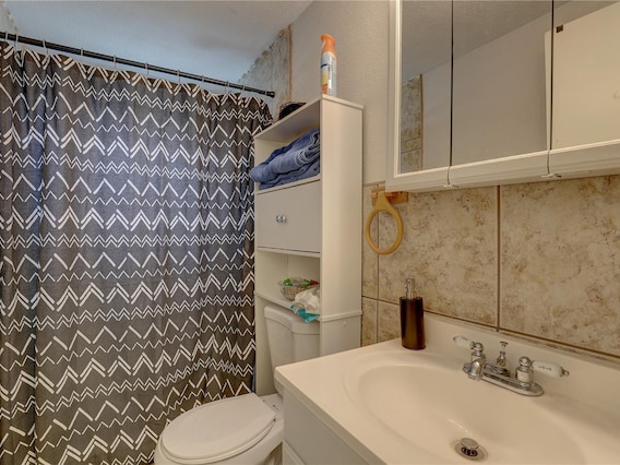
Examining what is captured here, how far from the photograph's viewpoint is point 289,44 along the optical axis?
1.71 meters

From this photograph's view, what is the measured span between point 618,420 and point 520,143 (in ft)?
1.91

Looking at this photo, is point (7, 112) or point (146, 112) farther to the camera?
point (146, 112)

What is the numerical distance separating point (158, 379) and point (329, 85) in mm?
1617

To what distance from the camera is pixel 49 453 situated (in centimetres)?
136

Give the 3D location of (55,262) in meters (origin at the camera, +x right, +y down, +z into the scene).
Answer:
(-1.16, 0.14, 1.38)

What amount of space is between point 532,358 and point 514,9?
84cm

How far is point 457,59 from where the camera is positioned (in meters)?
0.90

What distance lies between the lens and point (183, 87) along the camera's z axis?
165cm

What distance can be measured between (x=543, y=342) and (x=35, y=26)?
2636 mm

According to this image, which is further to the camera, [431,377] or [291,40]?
[291,40]

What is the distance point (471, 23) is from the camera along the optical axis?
879 mm

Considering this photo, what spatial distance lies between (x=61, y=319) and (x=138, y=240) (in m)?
0.47

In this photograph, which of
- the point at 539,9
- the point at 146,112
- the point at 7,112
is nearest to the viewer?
the point at 539,9

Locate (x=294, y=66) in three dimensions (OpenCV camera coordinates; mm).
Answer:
(-89, -895, 1686)

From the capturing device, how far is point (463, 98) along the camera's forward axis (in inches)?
34.8

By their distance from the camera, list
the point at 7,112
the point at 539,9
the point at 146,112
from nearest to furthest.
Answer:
the point at 539,9 < the point at 7,112 < the point at 146,112

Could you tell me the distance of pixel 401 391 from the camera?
2.79ft

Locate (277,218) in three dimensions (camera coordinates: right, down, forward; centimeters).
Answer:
(-15, -6, 141)

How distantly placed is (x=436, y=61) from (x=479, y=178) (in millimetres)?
412

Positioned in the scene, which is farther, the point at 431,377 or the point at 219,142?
the point at 219,142

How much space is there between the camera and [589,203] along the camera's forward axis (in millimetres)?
689

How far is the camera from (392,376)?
87cm
